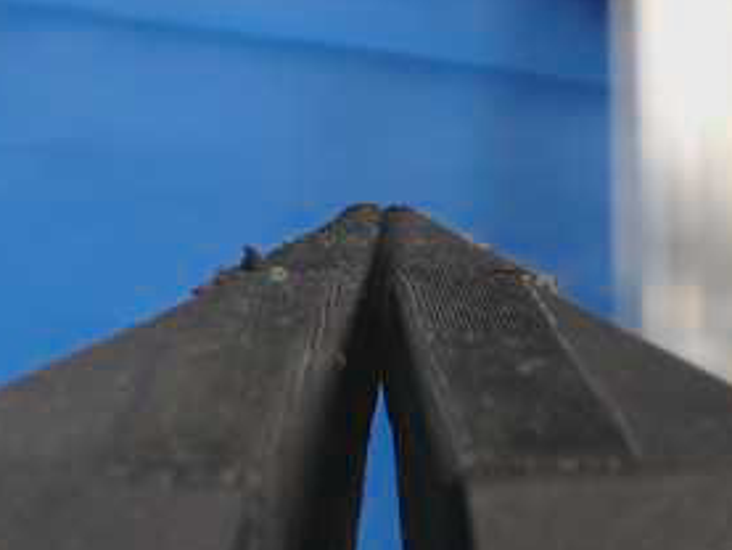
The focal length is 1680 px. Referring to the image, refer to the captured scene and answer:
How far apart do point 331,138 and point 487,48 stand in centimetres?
3.8

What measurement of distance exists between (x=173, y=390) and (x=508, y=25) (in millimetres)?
237

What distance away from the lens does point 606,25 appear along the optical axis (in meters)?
0.32

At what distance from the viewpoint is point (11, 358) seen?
0.883 feet

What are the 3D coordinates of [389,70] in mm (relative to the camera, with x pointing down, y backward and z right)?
(-38, -312, 4)

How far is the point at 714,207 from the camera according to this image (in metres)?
0.27

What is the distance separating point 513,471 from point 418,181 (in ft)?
0.72

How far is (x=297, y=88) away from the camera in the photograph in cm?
30.7

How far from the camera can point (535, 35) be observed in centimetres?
32.0

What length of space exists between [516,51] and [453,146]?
28mm

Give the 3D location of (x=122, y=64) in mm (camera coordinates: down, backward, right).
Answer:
(-39, -308, -45)

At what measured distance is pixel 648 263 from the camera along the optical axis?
265 mm

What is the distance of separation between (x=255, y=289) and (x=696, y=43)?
0.610ft

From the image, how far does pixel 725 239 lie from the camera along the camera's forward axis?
0.26 m

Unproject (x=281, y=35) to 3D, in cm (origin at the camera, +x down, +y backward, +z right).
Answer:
(-4.5, -31.5, -1.6)

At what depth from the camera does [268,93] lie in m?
0.31

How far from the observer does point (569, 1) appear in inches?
12.83
